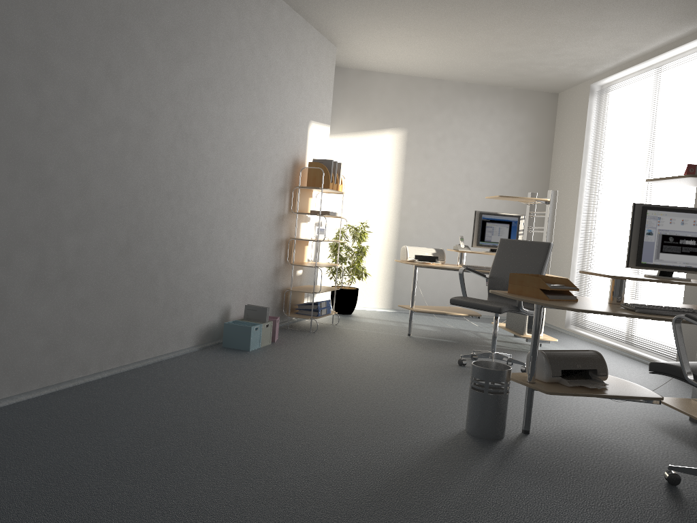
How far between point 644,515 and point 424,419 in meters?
1.24

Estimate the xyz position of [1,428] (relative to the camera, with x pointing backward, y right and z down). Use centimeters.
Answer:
(-272, -156, 75)

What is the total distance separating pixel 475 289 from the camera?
7.88 m

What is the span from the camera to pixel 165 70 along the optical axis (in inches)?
156

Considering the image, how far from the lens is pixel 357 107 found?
7.53m

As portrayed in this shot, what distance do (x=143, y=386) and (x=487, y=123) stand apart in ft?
18.9

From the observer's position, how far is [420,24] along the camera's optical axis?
5.69m

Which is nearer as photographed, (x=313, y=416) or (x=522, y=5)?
(x=313, y=416)

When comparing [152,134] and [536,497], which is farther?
[152,134]

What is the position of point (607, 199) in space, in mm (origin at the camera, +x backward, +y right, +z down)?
(-6848, 2938, -699)

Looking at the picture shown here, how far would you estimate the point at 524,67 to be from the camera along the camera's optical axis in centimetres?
680

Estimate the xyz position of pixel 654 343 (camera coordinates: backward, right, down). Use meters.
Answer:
(-5.66, 2.87, 0.77)

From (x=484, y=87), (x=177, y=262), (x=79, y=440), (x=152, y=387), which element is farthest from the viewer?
(x=484, y=87)

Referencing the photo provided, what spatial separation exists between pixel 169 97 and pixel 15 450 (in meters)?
2.43

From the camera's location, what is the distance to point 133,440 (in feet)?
8.87

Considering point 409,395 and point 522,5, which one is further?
point 522,5

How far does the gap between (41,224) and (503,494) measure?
2.60 metres

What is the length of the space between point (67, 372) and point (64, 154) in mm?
1216

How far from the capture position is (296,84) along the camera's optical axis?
5.81m

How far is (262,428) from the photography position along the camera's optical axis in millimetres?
2995

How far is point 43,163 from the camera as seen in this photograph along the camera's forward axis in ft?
10.2

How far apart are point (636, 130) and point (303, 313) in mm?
4001

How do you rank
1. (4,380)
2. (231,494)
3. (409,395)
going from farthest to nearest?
(409,395) > (4,380) > (231,494)
